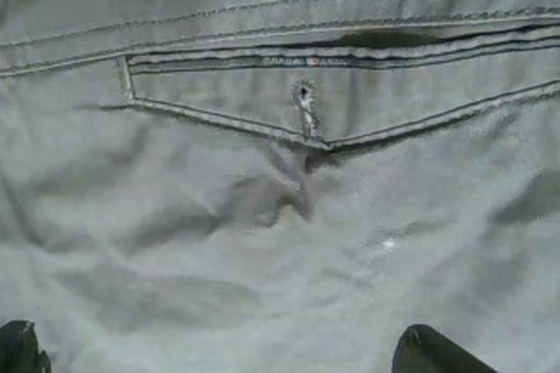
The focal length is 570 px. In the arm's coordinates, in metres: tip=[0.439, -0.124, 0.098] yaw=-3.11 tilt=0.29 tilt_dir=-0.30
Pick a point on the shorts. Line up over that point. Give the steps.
Shorts: pixel (273, 182)
Where the gripper would land: (303, 149)
Gap right in the image ≈ -0.009 m
Gap up in the image ≈ -0.014 m
Image right, in the arm's axes = (cos(yaw), sin(yaw)) = (cos(-3.11), sin(-3.11)) = (-1.000, -0.032)
Image up, in the arm's axes = (-sin(yaw), cos(yaw)) = (0.032, -1.000)
Move = gap right · image right + gap up · image up = -0.009 · (-1.000, -0.032) + (-0.014) · (0.032, -1.000) = (0.009, 0.014) m
Goal = tip + move = (0.439, -0.124) + (0.009, 0.014) = (0.448, -0.110) m
Length of the move = √(0.009² + 0.014²) = 0.017 m
Lined up already (within 0.02 m)? 0.017 < 0.02, so yes
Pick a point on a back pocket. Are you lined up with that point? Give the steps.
Back pocket: pixel (363, 68)
Where the gripper would land: (303, 149)
Gap right in the image ≈ 0.018 m
Gap up in the image ≈ 0.029 m
Image right, in the arm's axes = (cos(yaw), sin(yaw)) = (cos(-3.11), sin(-3.11)) = (-1.000, -0.032)
Image up, in the arm's axes = (-sin(yaw), cos(yaw)) = (0.032, -1.000)
Move = gap right · image right + gap up · image up = 0.018 · (-1.000, -0.032) + 0.029 · (0.032, -1.000) = (-0.017, -0.030) m
Goal = tip + move = (0.439, -0.124) + (-0.017, -0.030) = (0.422, -0.154) m
Length of the move = √((-0.017)² + (-0.030)²) = 0.034 m
Lined up (within 0.02 m)? 0.034 ≥ 0.02, so no
